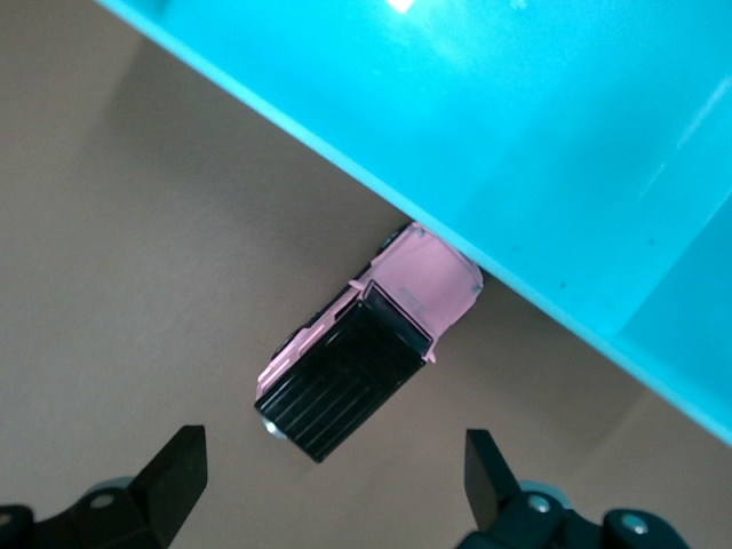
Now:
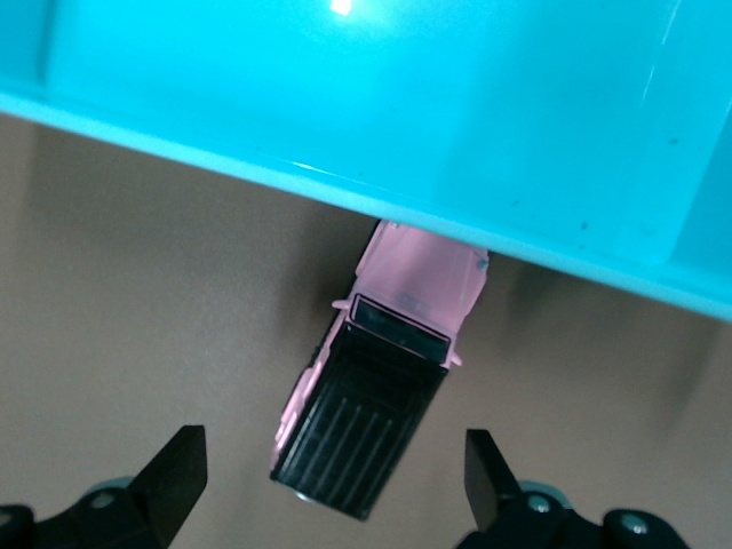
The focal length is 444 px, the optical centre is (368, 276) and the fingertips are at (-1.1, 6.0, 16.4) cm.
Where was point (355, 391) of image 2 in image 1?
[348, 356]
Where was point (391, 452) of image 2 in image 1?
[360, 413]
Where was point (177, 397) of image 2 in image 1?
[181, 317]
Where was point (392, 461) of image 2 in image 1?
[358, 420]
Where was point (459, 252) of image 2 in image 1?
[462, 272]
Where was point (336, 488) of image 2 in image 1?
[305, 430]
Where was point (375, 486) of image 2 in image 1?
[338, 437]
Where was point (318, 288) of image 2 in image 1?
[334, 265]
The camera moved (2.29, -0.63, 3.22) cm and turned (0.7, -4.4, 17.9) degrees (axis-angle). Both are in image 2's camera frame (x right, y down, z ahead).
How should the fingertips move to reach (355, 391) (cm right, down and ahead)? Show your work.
Match in image 1: (348, 356)
Lens distortion: small
With the camera's turn undone = (348, 356) rotated by (-0.7, 4.4, -17.9) degrees = (408, 359)
Disparity in x = 408 - 355 = 53 px
Pixels from centre = 408 - 368 = 40 px
Depth = (focal length × move right - pixels from centre × move ahead) / disparity = (444 × 2.29 - 40 × 3.22) / 53 = (1016.76 - 128.8) / 53 = 887.96 / 53 = 16.8 cm
Right of the camera = (x - centre x) × depth / focal length = (355 - 368) × 16.8 / 444 = -0.5 cm
Down from the camera = (y - centre y) × depth / focal length = (391 - 276) × 16.8 / 444 = 4.4 cm
From the fingertips = (right, down, depth) - fingertips = (-0.5, 4.4, 16.8) - (-1.1, 6.0, 16.4) = (0.6, -1.6, 0.4) cm
If I closed now, would that point be between the fingertips? maybe
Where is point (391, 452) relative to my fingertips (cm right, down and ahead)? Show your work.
Match in image 1: (360, 413)
Lens distortion: small
With the camera's turn undone = (360, 413) rotated by (-0.7, 4.4, -17.9) degrees = (437, 410)
Disparity in x = 437 - 391 = 46 px
Pixels from centre = 437 - 368 = 69 px
Depth = (focal length × move right - pixels from centre × move ahead) / disparity = (444 × 2.29 - 69 × 3.22) / 46 = (1016.76 - 222.18) / 46 = 794.58 / 46 = 17.3 cm
Right of the camera = (x - centre x) × depth / focal length = (391 - 368) × 17.3 / 444 = 0.9 cm
Down from the camera = (y - centre y) × depth / focal length = (452 - 276) × 17.3 / 444 = 6.9 cm
From the fingertips = (right, down, depth) - fingertips = (0.9, 6.9, 17.3) - (-1.1, 6.0, 16.4) = (2.0, 0.9, 0.9) cm
If I closed now, would that point be between the fingertips? maybe
